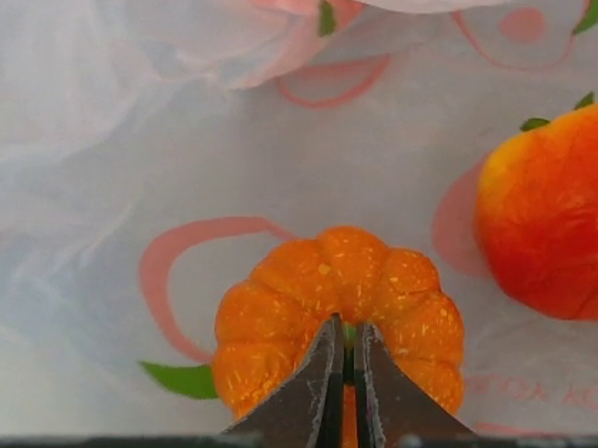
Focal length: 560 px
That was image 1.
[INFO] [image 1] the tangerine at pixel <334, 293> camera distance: 15.6 cm
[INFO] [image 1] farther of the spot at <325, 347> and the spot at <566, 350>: The spot at <566, 350>
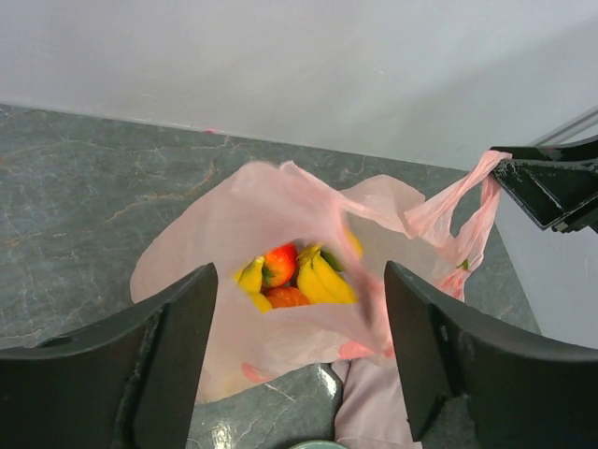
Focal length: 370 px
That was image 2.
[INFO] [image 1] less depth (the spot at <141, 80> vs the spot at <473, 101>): The spot at <473, 101>
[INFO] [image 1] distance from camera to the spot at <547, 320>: 20.5 cm
